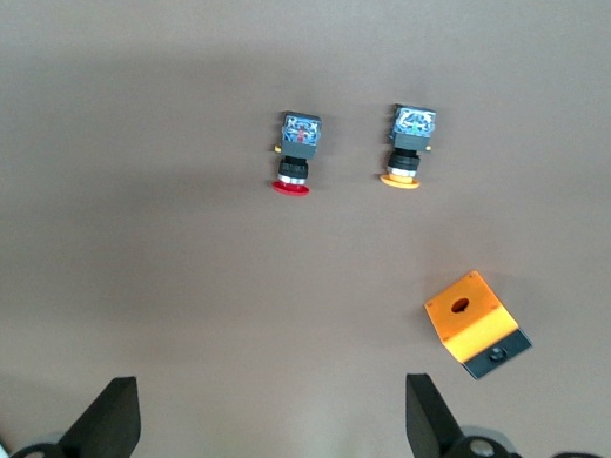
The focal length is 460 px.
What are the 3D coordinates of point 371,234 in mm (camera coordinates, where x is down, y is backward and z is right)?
(6, -495, 72)

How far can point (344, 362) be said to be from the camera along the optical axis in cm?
56.6

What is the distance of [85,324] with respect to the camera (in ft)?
1.757

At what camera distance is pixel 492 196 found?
47.9cm

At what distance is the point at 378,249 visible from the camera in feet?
1.650

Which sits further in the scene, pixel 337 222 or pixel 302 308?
pixel 302 308

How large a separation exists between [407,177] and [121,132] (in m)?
0.284

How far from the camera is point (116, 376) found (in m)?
0.568

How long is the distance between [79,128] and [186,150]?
106 millimetres

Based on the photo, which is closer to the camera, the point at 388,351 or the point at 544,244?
the point at 544,244

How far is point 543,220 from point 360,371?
0.279 m

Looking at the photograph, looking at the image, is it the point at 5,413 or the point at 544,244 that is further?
the point at 5,413

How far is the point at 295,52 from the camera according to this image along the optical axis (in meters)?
0.417

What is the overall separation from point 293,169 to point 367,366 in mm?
279

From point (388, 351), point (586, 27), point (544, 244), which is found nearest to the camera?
point (586, 27)

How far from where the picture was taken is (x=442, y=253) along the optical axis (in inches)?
19.90

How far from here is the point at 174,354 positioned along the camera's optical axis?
1.825 ft

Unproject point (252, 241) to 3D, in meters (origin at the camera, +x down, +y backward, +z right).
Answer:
(0.013, -0.496, -0.058)

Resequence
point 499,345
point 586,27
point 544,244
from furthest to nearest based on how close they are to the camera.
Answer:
point 544,244 > point 499,345 > point 586,27

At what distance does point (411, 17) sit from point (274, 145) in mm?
173

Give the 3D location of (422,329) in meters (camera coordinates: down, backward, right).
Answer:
(0.120, -0.548, 0.140)

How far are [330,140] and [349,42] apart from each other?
9.3 centimetres

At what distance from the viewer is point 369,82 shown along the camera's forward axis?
42.9 cm
